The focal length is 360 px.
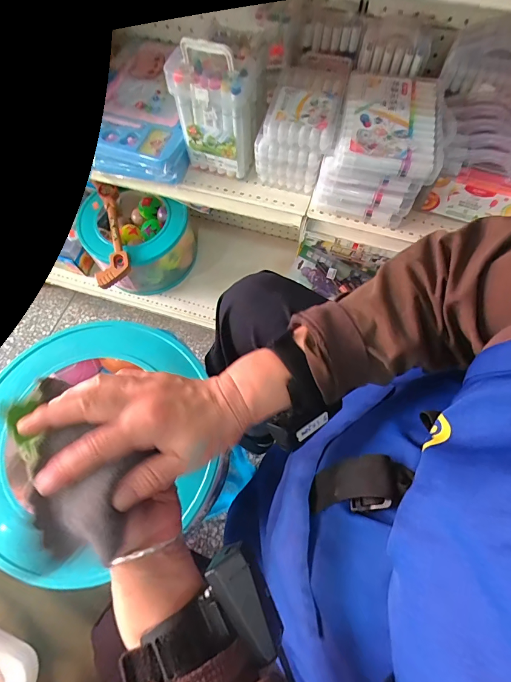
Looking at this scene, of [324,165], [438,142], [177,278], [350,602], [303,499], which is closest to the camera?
[350,602]

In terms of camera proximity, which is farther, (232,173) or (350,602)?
(232,173)

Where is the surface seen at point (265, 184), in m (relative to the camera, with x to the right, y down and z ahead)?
(0.018, -0.285, 0.650)

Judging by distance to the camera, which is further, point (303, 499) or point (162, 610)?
point (303, 499)

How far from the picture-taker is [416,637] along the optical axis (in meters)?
0.16

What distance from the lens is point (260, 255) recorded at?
119.7 centimetres

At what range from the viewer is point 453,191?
535mm

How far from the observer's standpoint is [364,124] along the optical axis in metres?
0.53

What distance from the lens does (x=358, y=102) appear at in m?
0.55

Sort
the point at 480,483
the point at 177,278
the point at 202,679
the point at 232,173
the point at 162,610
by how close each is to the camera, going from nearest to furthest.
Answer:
the point at 480,483, the point at 202,679, the point at 162,610, the point at 232,173, the point at 177,278

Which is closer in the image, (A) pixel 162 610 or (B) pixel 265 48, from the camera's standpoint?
(A) pixel 162 610

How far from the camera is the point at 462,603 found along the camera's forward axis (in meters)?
0.15

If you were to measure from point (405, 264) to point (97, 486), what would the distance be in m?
0.28

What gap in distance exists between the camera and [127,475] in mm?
240

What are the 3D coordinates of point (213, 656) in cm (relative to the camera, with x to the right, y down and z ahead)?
(-2.6, 19.8, 22.4)

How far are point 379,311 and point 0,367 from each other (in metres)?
1.31

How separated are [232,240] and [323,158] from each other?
680 millimetres

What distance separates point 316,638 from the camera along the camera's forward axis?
0.31 m

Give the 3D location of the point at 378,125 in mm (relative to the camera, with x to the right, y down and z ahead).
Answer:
(180, -317, 525)

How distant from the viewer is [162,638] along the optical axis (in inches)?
8.81

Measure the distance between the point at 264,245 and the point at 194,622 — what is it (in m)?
1.09

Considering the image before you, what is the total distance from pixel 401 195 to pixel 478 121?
0.16 m

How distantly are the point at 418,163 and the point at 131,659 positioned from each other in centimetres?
60.3
